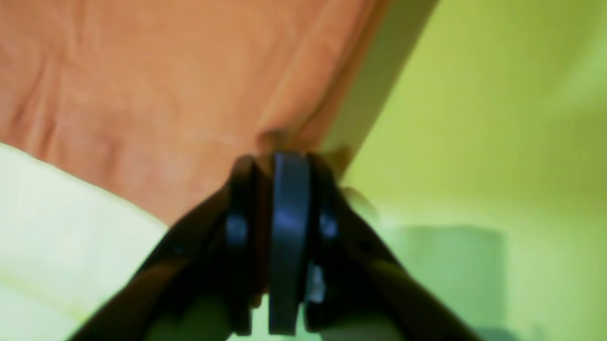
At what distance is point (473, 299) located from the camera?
15.9cm

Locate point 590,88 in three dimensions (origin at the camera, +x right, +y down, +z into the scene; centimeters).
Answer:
(9.8, -2.8, 14.9)

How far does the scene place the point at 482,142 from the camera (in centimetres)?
15.7

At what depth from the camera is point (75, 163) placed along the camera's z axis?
19.0 centimetres

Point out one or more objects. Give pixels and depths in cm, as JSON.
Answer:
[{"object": "yellow cloth", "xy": [574, 107], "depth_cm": 15.0}]

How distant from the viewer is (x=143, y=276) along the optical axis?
2.88 inches

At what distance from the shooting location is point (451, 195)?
0.160m

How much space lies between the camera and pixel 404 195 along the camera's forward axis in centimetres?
16.3

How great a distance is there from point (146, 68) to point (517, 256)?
0.166 m

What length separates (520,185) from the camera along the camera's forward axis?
0.155 metres

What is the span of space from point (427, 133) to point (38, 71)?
0.184 metres

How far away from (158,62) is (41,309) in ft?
0.477

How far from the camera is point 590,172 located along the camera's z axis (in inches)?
5.91

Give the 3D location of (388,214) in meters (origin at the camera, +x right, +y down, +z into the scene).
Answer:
(0.033, 0.018, 0.165)

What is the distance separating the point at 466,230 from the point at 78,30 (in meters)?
0.187
